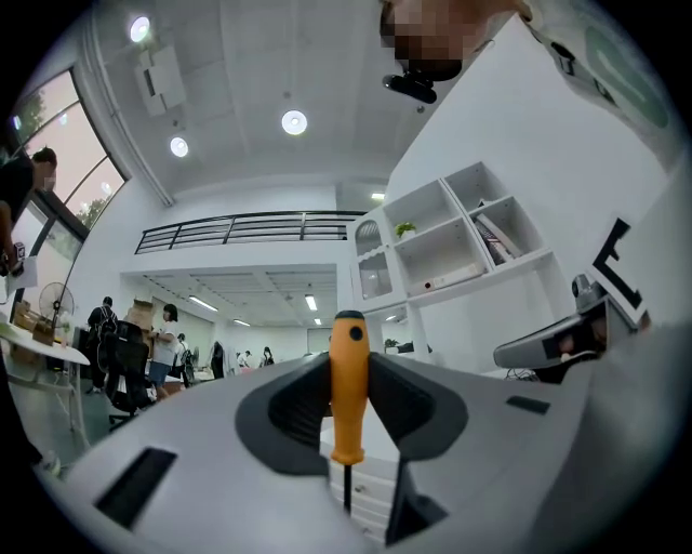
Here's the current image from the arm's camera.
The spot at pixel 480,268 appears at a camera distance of 0.571 m.
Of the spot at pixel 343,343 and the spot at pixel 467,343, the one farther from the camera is the spot at pixel 467,343.
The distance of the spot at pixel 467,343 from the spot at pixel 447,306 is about 0.392 m.
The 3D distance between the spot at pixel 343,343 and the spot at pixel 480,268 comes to 0.736 m.
